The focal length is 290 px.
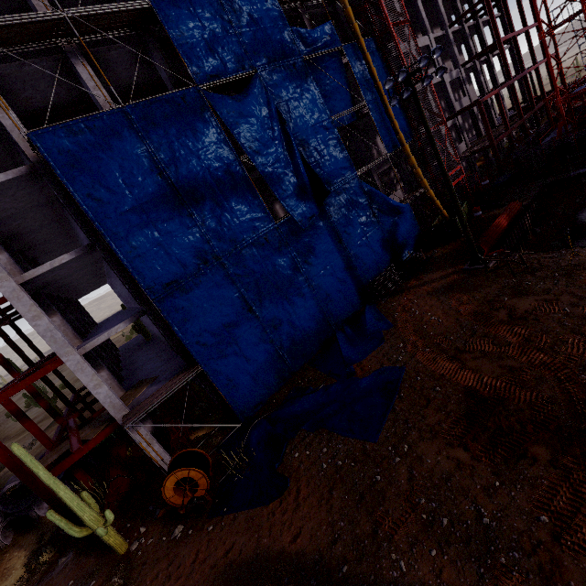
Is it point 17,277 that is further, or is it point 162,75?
point 162,75

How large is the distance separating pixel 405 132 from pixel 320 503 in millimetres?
25912

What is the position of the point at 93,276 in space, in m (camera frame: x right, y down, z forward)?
(-16.61, -1.34, 24.44)

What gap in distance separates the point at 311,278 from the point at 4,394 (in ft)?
50.9

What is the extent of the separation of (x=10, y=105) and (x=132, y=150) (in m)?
7.39

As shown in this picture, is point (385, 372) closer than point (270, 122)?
Yes

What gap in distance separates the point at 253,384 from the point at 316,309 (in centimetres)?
594

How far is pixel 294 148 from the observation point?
17547 millimetres

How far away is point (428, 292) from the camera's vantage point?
17.8 metres

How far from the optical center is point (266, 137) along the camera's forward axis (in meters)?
16.8

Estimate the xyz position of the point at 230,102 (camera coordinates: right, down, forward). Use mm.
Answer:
(-3388, -10313, 15828)

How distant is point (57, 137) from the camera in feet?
39.4

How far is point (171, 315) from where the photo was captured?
14047mm

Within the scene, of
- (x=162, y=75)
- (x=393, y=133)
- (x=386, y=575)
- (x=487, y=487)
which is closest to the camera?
(x=386, y=575)

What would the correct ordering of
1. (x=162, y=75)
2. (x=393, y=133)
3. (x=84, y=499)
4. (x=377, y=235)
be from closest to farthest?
(x=84, y=499) → (x=162, y=75) → (x=377, y=235) → (x=393, y=133)

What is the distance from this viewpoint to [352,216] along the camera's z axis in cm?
2048

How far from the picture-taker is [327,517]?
9094 millimetres

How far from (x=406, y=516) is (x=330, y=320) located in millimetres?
11874

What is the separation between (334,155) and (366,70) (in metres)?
8.01

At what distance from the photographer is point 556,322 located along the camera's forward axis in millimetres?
11062

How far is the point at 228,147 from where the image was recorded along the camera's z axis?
15.9 metres

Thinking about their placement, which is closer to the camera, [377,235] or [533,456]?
[533,456]

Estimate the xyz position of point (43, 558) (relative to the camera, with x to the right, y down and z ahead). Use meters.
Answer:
(-12.02, 12.76, 14.11)
